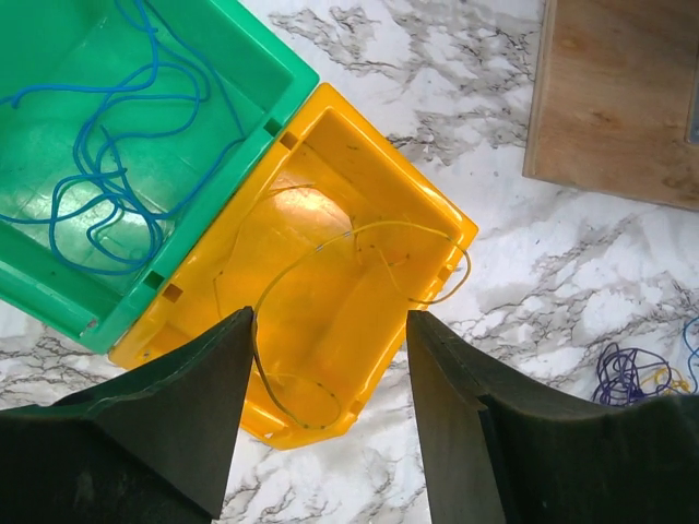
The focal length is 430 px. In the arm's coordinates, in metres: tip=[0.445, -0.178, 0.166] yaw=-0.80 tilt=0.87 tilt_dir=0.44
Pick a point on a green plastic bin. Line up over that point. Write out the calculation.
Green plastic bin: pixel (55, 40)
Going straight down, the gripper lands at: (264, 282)
Offset right in the picture ≈ -0.109 m
Offset up in the picture ≈ 0.133 m
Picture right, in the arm's axes = (cos(yaw), sin(yaw)) = (cos(-0.80), sin(-0.80)) = (0.697, -0.717)
Picture up, in the arm's axes = (-sin(yaw), cos(yaw)) = (0.717, 0.697)
Move = offset right × picture right + offset up × picture up = -0.109 × (0.697, -0.717) + 0.133 × (0.717, 0.697) = (0.019, 0.171) m
Goal = tip + move = (0.445, -0.178) + (0.019, 0.171) = (0.464, -0.007) m
Distance to move = √(0.019² + 0.171²) = 0.172 m
Lined up before moving (within 0.02 m)? 0.172 ≥ 0.02, so no
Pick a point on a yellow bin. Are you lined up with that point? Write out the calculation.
Yellow bin: pixel (331, 179)
Going straight down, the gripper lands at: (264, 282)
Offset right in the picture ≈ 0.046 m
Offset up in the picture ≈ 0.069 m
Picture right, in the arm's axes = (cos(yaw), sin(yaw)) = (cos(-0.80), sin(-0.80)) = (0.697, -0.717)
Picture up, in the arm's axes = (-sin(yaw), cos(yaw)) = (0.717, 0.697)
Move = offset right × picture right + offset up × picture up = 0.046 × (0.697, -0.717) + 0.069 × (0.717, 0.697) = (0.082, 0.015) m
Goal = tip + move = (0.445, -0.178) + (0.082, 0.015) = (0.527, -0.163) m
Distance to move = √(0.082² + 0.015²) = 0.083 m
Lined up (within 0.02 m)? 0.083 ≥ 0.02, so no
